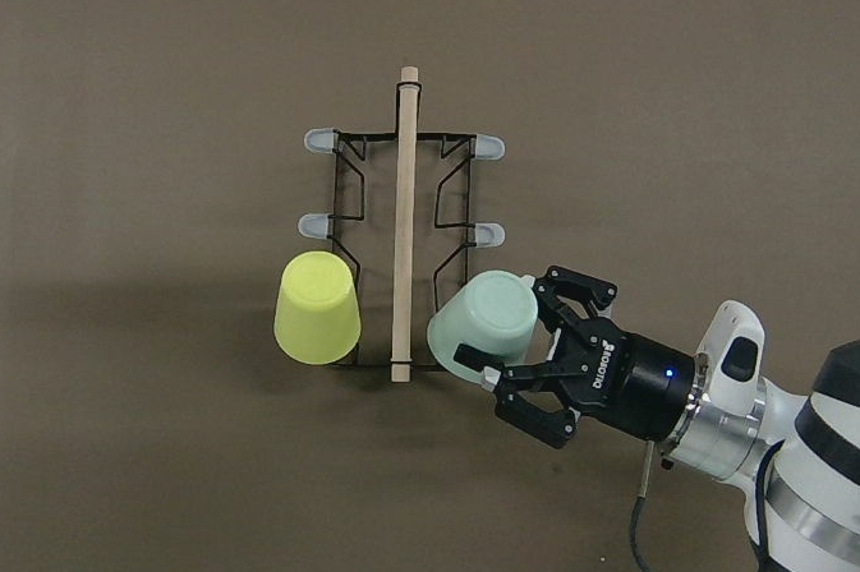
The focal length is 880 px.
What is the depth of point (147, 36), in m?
0.885
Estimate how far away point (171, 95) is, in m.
0.879
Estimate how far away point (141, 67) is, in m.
0.880
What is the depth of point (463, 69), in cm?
88.0
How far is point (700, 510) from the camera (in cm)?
82.9
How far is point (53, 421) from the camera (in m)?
0.839
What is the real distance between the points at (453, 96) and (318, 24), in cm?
15.4
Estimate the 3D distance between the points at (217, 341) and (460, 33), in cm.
38.9
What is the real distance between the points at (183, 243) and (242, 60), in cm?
19.3
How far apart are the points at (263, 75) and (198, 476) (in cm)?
39.9
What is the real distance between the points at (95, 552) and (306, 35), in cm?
54.0
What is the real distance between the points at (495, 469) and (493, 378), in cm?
20.6
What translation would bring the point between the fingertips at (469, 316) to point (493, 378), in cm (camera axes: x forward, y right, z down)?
-3.1, 1.6, 4.5
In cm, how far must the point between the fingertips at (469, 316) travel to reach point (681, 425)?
17.9
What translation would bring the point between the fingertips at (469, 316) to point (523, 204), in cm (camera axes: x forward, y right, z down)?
16.5, 6.7, -9.7
